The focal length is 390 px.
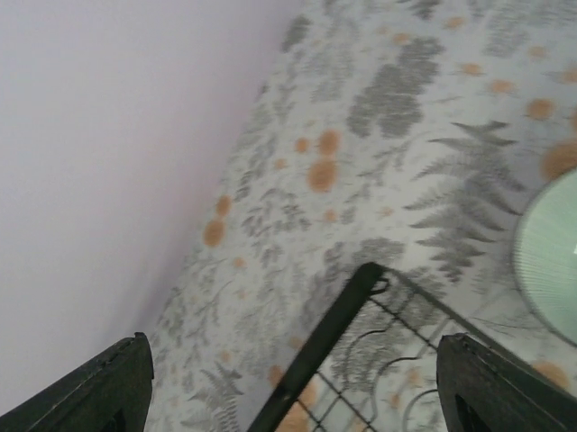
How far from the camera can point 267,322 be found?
458 mm

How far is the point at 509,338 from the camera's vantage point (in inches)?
12.41

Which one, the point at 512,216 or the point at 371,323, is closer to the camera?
the point at 512,216

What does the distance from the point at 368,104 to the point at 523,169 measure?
17.9cm

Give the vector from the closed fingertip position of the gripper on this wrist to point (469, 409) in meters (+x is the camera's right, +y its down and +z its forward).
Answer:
(0.036, 0.006, -0.015)

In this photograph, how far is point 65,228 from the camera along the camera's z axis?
42.7cm

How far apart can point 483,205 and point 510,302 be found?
8.7 centimetres

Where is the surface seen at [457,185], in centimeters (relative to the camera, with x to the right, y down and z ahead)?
(15.9, -2.9, 36.8)

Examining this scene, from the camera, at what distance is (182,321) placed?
540 millimetres

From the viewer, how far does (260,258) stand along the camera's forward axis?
486 millimetres

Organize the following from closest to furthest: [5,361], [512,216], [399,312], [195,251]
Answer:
[512,216] → [399,312] → [5,361] → [195,251]

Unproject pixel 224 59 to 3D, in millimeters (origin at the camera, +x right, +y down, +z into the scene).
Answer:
(-81, -200, 497)

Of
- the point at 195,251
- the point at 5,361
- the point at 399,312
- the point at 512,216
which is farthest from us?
the point at 195,251

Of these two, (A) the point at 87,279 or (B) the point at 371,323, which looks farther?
(A) the point at 87,279

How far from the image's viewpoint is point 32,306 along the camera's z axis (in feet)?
1.42

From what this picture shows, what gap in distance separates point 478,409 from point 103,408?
0.236 ft

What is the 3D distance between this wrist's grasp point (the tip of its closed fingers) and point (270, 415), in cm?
32.3

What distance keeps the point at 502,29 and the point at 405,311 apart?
0.29 m

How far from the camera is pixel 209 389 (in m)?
0.48

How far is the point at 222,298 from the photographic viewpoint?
0.51m

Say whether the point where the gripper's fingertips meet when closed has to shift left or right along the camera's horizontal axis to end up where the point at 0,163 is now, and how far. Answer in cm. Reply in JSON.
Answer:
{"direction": "left", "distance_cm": 27.2}

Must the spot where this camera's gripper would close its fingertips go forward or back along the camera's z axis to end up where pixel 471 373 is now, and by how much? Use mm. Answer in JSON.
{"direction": "back", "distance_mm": 19}

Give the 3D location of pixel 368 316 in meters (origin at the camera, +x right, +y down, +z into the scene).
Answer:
(0.079, 0.100, 0.389)

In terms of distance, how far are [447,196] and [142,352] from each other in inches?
13.36

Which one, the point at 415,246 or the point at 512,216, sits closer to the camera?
the point at 512,216

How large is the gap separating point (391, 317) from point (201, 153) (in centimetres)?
31.9

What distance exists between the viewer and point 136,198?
47.9 cm
